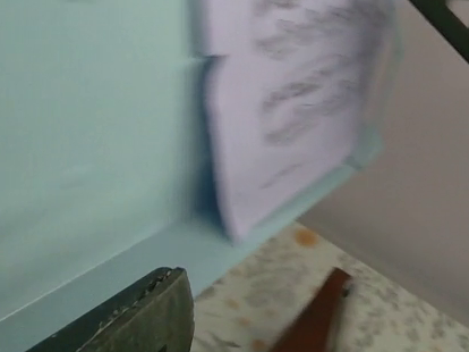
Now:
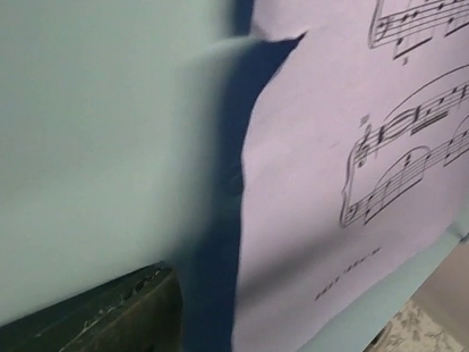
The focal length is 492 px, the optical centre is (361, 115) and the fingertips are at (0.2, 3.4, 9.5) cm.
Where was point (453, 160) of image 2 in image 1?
[332, 112]
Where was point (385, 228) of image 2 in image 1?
[298, 152]
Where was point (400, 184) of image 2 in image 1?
[299, 125]
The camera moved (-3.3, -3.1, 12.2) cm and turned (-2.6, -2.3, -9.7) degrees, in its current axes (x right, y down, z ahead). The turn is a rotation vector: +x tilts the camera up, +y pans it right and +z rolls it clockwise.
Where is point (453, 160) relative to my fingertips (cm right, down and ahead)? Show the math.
Match in image 1: (332, 112)
Lens distortion: small
Corrected for the turn = (332, 112) rotated by (2.6, 2.3, 9.7) degrees = (354, 87)
Shift in x = 354 − 453 = -99 px
Pixels from centre = 354 − 361 = -7 px
Depth = (focal length × move right − pixels from centre × move ahead) / shift = (492 × (-3.3) − (-7) × 12.2) / (-99) = (-1623.6 − (-85.4)) / (-99) = -1538.2 / (-99) = 15.5 cm
Right of the camera = (x − centre x) × depth / focal length = (453 − 361) × 15.5 / 492 = 2.9 cm
Down from the camera = (y − centre y) × depth / focal length = (160 − 115) × 15.5 / 492 = 1.4 cm
From the fingertips = (right, down, depth) − fingertips = (2.9, 1.4, 15.5) − (0.2, 3.4, 9.5) = (2.7, -2.0, 6.0) cm
If I closed now, would that point be between the fingertips? no
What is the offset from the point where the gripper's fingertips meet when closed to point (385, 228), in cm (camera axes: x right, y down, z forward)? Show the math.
Match in image 1: (298, 152)
Lens distortion: small
Corrected for the turn = (298, 152) rotated by (2.6, 2.3, 9.7) degrees = (315, 120)
Shift in y = 120 − 228 = -108 px
Pixels from centre = 120 − 115 = 5 px
Depth = (focal length × move down − pixels from centre × move ahead) / shift = (492 × (-3.1) − 5 × 12.2) / (-108) = (-1525.2 − 61) / (-108) = -1586.2 / (-108) = 14.7 cm
Right of the camera = (x − centre x) × depth / focal length = (385 − 361) × 14.7 / 492 = 0.7 cm
Down from the camera = (y − centre y) × depth / focal length = (228 − 115) × 14.7 / 492 = 3.4 cm
From the fingertips = (right, down, depth) − fingertips = (0.7, 3.4, 14.7) − (0.2, 3.4, 9.5) = (0.5, 0.0, 5.2) cm
If I closed now, would that point be between the fingertips? no
